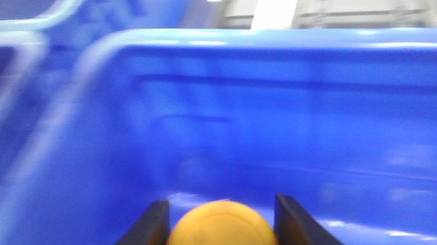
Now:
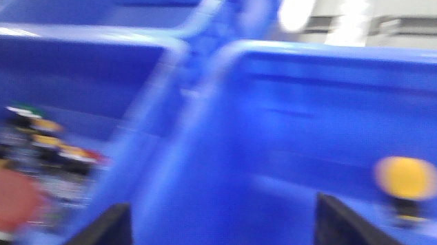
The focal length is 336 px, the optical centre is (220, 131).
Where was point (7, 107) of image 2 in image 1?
out of view
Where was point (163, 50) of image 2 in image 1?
[10, 51]
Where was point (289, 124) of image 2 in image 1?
[202, 129]
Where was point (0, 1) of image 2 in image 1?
out of view
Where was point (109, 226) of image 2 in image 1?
on the gripper
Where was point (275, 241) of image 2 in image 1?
out of view
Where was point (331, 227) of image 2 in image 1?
on the gripper
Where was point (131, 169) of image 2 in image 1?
out of view
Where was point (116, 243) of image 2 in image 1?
on the gripper
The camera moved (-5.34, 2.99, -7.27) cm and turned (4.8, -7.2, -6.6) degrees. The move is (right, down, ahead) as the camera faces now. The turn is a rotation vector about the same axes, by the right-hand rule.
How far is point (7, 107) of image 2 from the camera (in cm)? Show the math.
Same point in image 1: out of view, so can't triangulate
Estimated depth ≈ 58.1 cm
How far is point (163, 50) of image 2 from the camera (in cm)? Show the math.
Same point in image 1: (10, 51)
Lens distortion: small
Without the rotation = (10, 51) rotated by (-4.8, 7.2, 6.6) degrees = (76, 65)
Disparity in x = 76 - 163 = -87 px
Pixels from centre = 76 - 220 = -144 px
Depth = (focal length * move right - pixels from centre * move ahead) / disparity = (336 * (-5.34) - (-144) * (-7.27)) / (-87) = (-1794.24 - 1046.88) / (-87) = -2841.12 / (-87) = 32.7 cm
